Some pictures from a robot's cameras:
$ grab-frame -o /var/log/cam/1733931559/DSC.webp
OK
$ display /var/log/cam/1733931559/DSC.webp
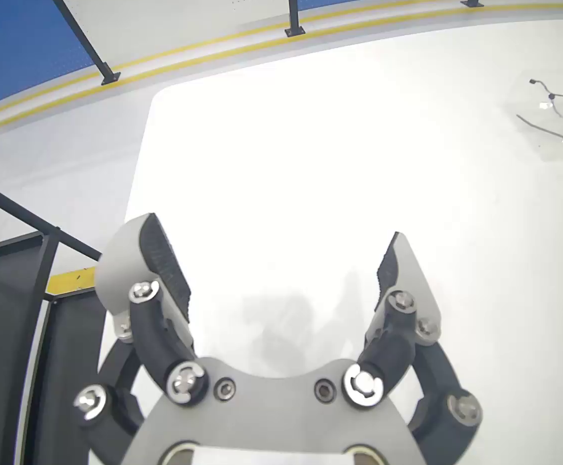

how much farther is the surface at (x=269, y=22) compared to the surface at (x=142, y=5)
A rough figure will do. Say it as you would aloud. twenty-five centimetres
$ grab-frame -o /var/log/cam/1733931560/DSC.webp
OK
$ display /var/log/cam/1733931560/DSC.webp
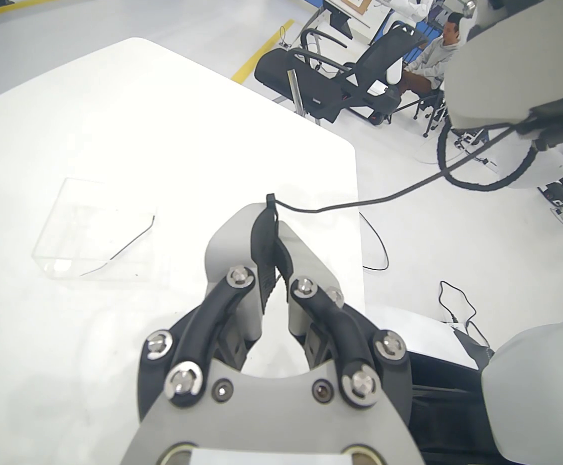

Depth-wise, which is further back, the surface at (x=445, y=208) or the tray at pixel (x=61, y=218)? the surface at (x=445, y=208)
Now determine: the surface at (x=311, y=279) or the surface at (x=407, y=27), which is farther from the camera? the surface at (x=407, y=27)
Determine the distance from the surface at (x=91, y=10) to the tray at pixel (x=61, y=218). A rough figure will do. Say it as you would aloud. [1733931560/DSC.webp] two hundred fifty-three centimetres
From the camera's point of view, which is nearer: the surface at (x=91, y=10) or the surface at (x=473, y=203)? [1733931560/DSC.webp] the surface at (x=91, y=10)
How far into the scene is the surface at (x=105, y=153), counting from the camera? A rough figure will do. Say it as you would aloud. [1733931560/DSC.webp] thirty-one centimetres
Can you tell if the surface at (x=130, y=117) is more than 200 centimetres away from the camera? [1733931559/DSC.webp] no
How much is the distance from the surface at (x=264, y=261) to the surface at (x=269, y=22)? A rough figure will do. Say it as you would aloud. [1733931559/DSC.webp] one hundred ninety-two centimetres
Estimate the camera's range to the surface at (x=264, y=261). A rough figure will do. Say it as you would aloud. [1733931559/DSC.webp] twenty centimetres
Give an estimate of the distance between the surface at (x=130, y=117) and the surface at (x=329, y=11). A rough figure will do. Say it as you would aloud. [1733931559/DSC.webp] one hundred fifty-four centimetres
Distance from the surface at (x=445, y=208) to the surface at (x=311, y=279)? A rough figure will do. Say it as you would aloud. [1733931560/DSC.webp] two hundred thirty-seven centimetres
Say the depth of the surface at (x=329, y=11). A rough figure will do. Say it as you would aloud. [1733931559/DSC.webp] one hundred fifty-eight centimetres
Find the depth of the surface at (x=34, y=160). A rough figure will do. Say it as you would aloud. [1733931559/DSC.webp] one hundred twenty-two centimetres
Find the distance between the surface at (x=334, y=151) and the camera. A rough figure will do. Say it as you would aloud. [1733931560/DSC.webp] fifty-six centimetres
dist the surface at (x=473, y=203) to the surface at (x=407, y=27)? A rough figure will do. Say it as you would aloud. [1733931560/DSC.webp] one hundred ninety centimetres
